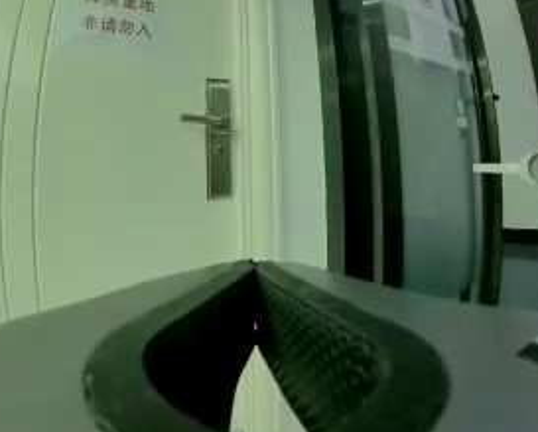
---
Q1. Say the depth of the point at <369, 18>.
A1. around 81.4 cm

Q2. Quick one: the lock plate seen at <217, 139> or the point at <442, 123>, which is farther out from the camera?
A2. the point at <442, 123>

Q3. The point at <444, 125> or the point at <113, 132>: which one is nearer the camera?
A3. the point at <113, 132>

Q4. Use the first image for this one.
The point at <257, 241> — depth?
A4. around 86.5 cm

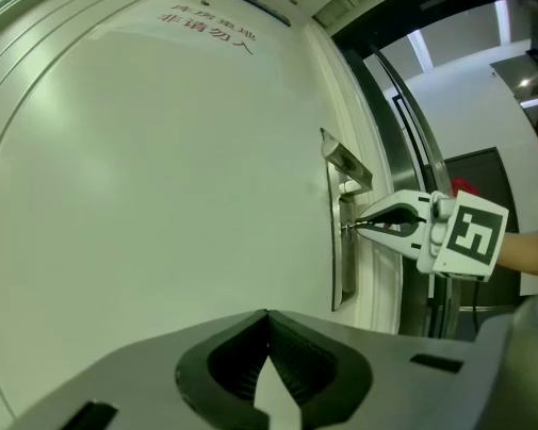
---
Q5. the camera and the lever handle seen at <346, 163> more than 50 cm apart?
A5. no

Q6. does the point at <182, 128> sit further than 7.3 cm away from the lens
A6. yes

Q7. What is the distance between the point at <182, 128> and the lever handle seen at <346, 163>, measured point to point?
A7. around 19.0 cm

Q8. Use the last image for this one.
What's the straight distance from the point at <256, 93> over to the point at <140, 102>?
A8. around 16.3 cm

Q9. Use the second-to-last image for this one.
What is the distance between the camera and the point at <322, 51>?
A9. around 92.3 cm

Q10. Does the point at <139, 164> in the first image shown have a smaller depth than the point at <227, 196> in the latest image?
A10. no

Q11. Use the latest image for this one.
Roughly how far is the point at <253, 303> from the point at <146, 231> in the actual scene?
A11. around 12.1 cm

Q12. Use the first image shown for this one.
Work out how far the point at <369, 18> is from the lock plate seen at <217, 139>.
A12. around 65.5 cm

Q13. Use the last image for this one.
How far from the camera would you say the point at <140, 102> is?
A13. around 12.3 cm

